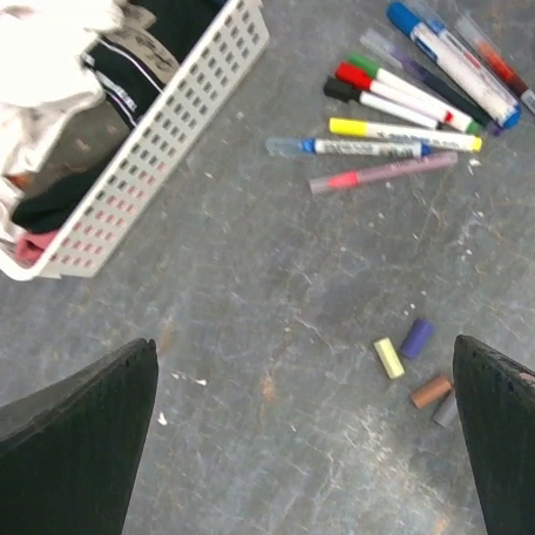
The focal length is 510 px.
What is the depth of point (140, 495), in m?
0.425
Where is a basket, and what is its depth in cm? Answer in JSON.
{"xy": [223, 55], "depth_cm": 40.0}
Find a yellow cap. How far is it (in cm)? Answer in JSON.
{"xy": [351, 128], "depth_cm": 41.4}
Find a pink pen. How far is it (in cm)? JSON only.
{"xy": [337, 182], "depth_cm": 41.2}
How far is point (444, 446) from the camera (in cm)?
38.5
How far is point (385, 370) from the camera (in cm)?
39.9
